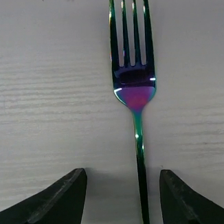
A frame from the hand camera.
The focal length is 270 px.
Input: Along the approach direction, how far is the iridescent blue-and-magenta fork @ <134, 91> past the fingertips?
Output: 1.2in
